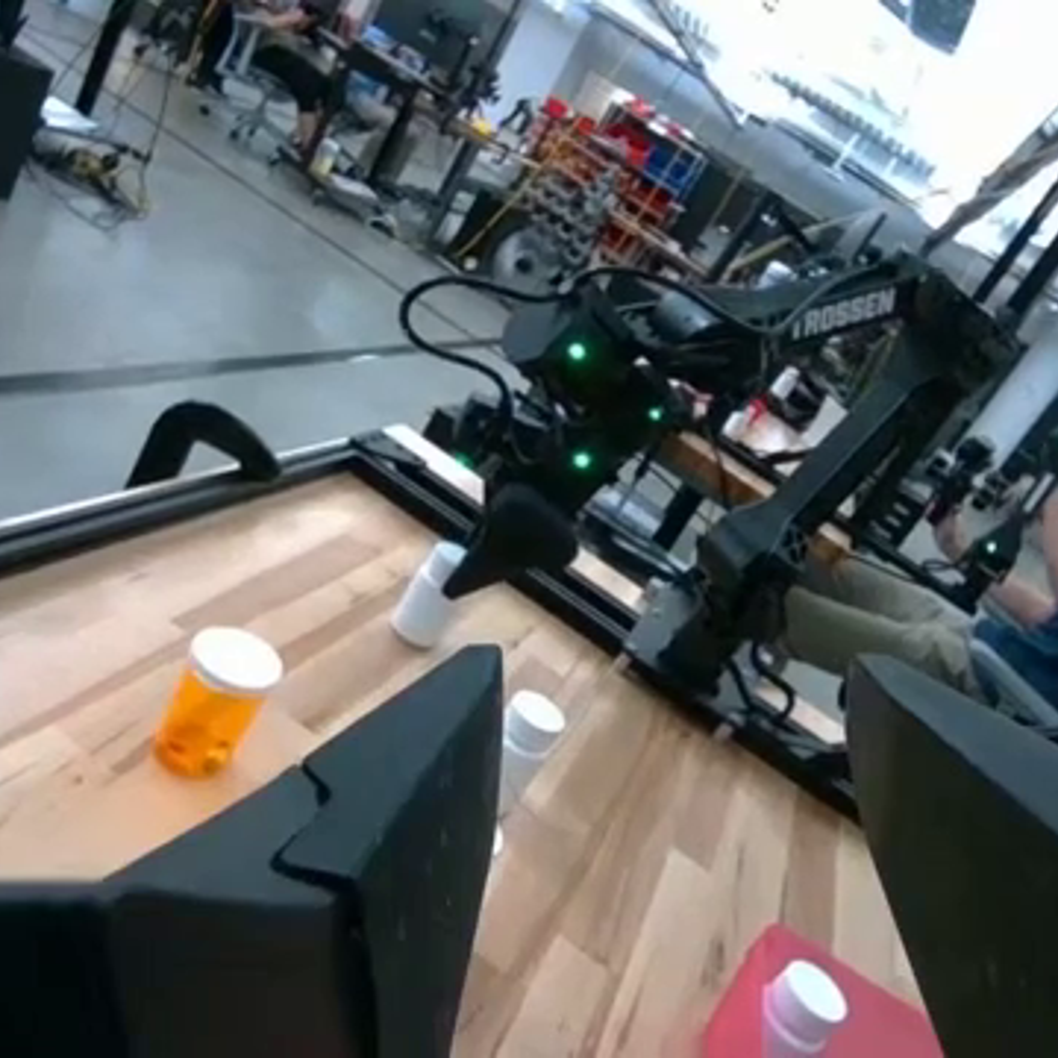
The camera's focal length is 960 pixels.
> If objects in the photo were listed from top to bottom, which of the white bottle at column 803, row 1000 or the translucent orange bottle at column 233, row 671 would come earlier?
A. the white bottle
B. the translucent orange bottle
B
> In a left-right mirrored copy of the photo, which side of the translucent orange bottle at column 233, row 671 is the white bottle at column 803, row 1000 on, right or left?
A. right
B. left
B
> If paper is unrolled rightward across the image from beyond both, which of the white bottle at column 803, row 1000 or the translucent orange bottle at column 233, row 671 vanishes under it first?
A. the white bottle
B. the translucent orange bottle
B
